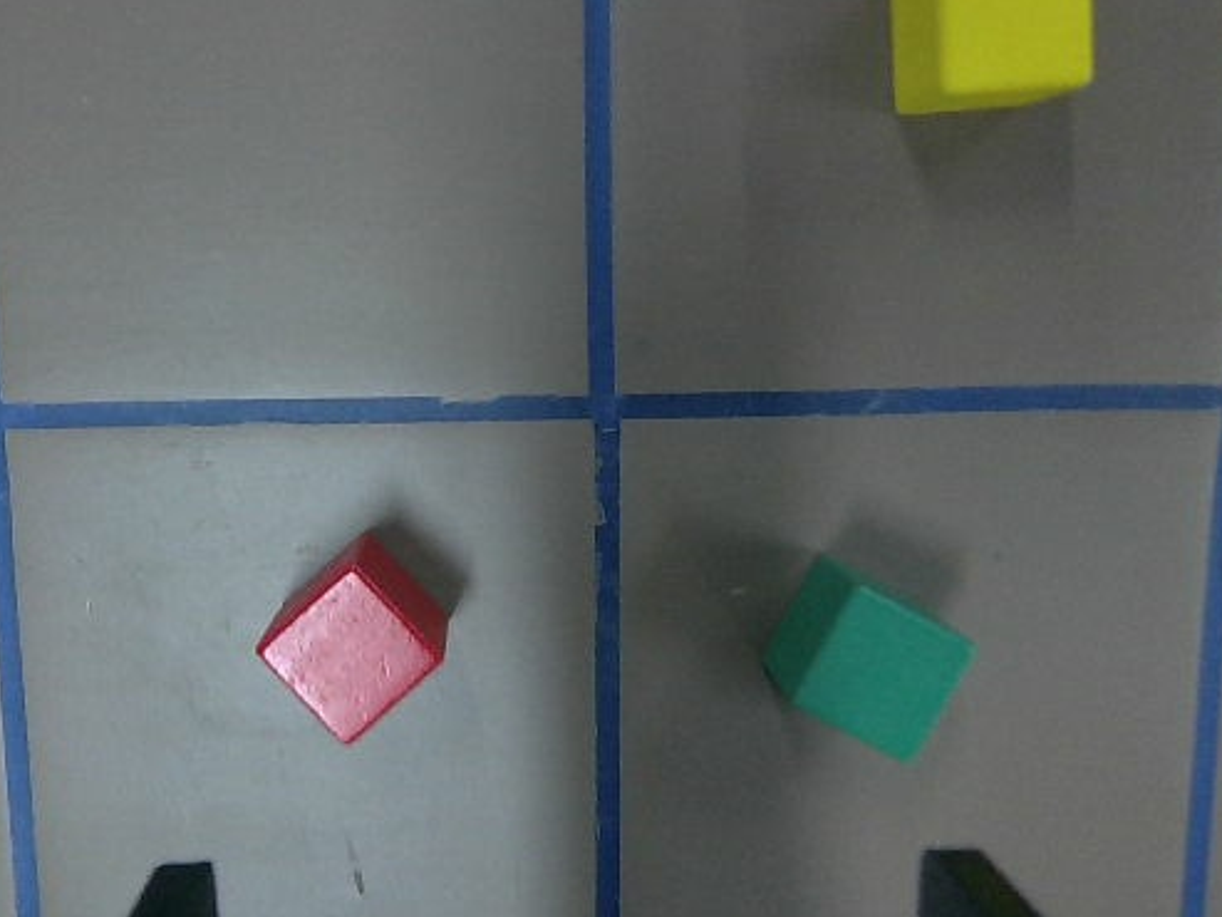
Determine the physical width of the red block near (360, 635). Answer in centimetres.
6.2 cm.
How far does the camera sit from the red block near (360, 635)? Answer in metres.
0.409 m.
